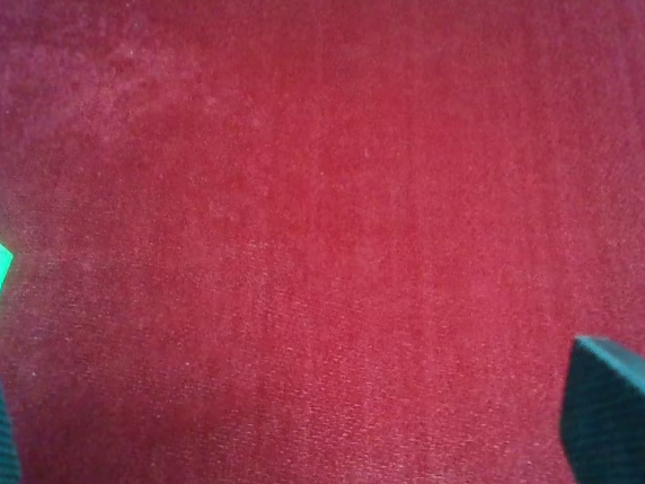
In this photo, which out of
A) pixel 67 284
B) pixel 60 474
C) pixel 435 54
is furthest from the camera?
pixel 435 54

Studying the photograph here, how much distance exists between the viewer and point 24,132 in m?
0.432

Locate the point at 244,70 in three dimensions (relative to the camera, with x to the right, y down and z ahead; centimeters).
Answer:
(-5.0, -11.0, 44.6)

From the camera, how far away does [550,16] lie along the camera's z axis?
455mm

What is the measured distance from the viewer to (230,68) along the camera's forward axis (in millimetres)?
448

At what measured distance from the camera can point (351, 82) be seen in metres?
0.438

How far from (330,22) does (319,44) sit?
2.0 cm

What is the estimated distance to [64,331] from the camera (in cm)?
37.1

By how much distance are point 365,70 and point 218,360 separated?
0.206 metres

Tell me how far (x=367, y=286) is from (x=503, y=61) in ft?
0.581

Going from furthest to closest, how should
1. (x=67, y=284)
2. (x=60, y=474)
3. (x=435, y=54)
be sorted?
1. (x=435, y=54)
2. (x=67, y=284)
3. (x=60, y=474)

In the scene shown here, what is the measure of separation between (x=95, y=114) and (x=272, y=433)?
9.01 inches

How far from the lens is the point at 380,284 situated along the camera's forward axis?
37.6cm

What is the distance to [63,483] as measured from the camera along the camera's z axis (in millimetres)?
335

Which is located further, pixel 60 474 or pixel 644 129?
pixel 644 129

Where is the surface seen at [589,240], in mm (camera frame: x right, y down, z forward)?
(147, -1, 382)

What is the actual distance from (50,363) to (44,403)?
0.021 m

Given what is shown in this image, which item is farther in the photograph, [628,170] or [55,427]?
[628,170]

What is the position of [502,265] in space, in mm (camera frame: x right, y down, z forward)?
(98, 13, 378)

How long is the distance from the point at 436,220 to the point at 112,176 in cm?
19.3

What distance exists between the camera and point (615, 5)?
0.457 metres

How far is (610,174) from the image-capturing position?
1.312 feet

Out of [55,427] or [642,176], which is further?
[642,176]
